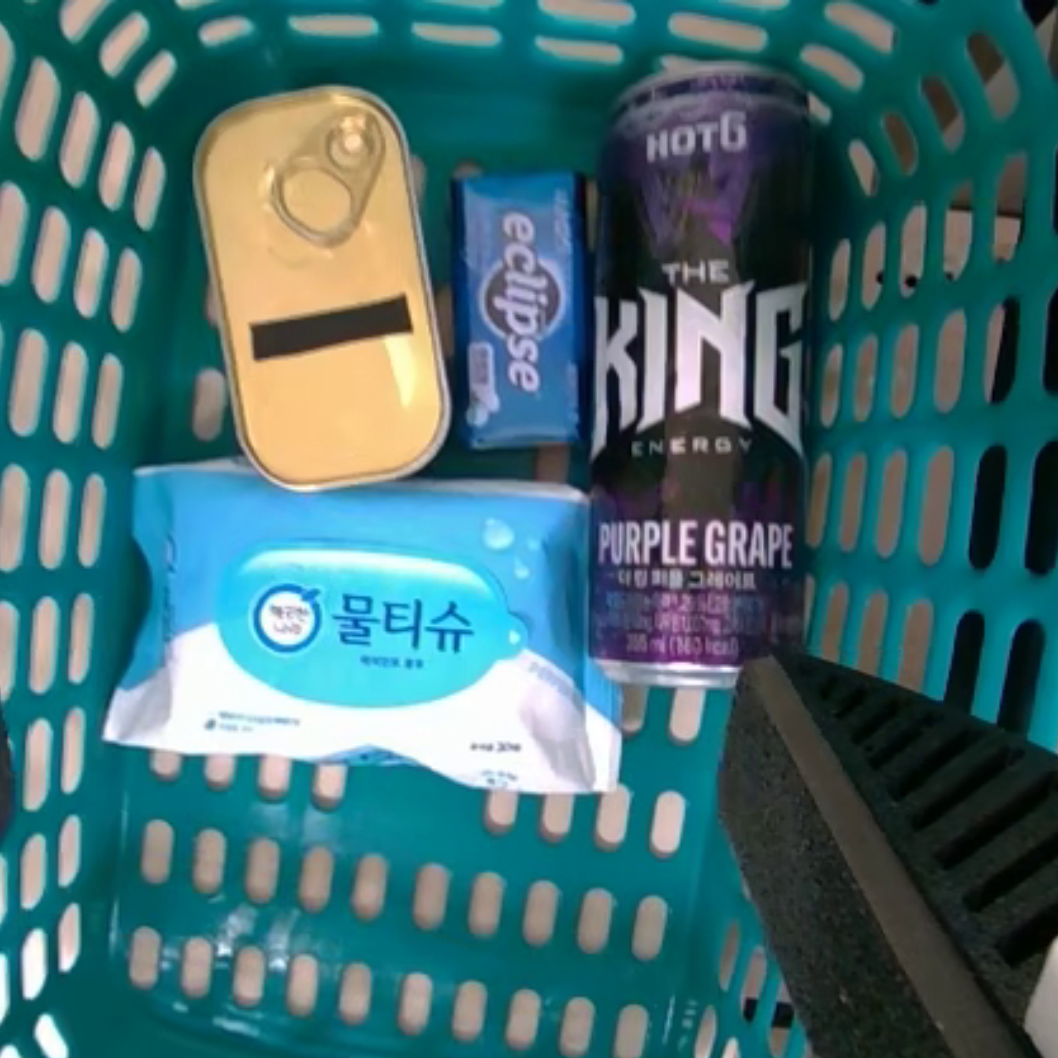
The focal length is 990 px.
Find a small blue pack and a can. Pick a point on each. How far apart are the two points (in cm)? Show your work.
Small blue pack: pixel (518, 222), depth ≈ 28.1 cm
Can: pixel (698, 470), depth ≈ 24.5 cm
Difference in the image plane ≈ 8.6 cm
Depth difference = 28.1 - 24.5 = 3.6 cm
Straight-line distance = sqrt(difference in the image plane^2 + depth difference^2) = sqrt(8.6^2 + 3.6^2) = 9.3 cm
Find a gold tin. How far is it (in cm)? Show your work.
Pixel: (303, 178)
Opposite edges: (288, 96), (356, 483)
Apparent size = sqrt((356 - 288)^2 + (483 - 96)^2) = 393 px
Actual size ≈ 10.2 cm
Distance = focal length * actual size / apparent size = 990 * 10.2 / 393 = 25.7 cm
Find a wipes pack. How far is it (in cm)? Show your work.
Pixel: (404, 620)
Opposite edges: (360, 762), (390, 485)
Apparent size = sqrt((390 - 360)^2 + (762 - 485)^2) = 279 px
Actual size ≈ 7.7 cm
Distance = focal length * actual size / apparent size = 990 * 7.7 / 279 = 27.3 cm
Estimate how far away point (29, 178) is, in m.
0.231
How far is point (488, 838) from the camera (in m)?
0.318
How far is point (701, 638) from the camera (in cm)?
24.5
